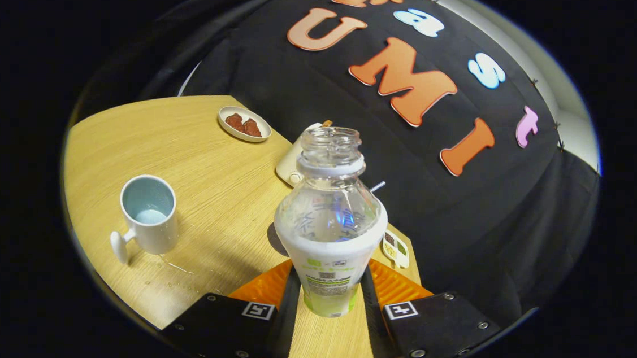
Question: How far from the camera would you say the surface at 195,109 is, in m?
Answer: Looks like 0.499 metres.

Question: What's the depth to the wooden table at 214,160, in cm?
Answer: Somewhere near 40.3 centimetres.

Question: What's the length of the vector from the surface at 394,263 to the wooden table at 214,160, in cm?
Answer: I'd say 64.4 centimetres.

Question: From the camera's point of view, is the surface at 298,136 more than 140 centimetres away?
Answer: No

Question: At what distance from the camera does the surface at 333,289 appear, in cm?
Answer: Roughly 10.2 centimetres from the viewpoint.

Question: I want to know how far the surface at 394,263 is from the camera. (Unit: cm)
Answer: 51.9 centimetres, roughly.

